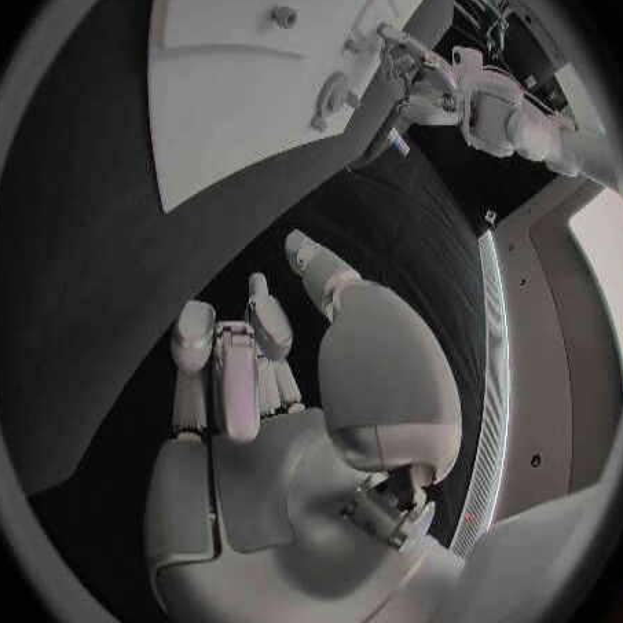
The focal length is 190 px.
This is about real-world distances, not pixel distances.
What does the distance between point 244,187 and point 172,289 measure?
0.13m

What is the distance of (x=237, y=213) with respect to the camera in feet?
0.69

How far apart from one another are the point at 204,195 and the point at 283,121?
10.1 centimetres

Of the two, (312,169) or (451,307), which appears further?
(451,307)

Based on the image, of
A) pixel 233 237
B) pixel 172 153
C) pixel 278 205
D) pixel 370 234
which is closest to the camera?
pixel 172 153

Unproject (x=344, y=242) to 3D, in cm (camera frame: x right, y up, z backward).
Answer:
(19.6, 32.3, -105.4)

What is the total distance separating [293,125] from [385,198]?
4.385ft

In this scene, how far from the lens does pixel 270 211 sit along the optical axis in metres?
0.28

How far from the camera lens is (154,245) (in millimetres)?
125

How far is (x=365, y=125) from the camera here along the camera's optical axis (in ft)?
1.13

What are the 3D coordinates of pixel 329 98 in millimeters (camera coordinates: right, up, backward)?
(22, 188, -151)

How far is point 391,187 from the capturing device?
1.27 m

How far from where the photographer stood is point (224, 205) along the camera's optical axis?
0.18 m

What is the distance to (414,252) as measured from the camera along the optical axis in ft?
4.39

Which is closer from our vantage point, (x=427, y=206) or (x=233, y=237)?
(x=233, y=237)

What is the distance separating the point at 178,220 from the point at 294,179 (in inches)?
8.00

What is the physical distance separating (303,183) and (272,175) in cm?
10.9

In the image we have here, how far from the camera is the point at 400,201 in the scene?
4.295 ft

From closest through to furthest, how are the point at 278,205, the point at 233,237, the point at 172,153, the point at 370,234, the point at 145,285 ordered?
1. the point at 172,153
2. the point at 145,285
3. the point at 233,237
4. the point at 278,205
5. the point at 370,234

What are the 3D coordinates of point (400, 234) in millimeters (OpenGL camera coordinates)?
(697, 473, -1300)

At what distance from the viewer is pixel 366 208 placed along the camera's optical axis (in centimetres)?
118.3

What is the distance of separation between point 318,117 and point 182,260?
206 millimetres

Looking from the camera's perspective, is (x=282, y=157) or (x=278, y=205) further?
(x=278, y=205)
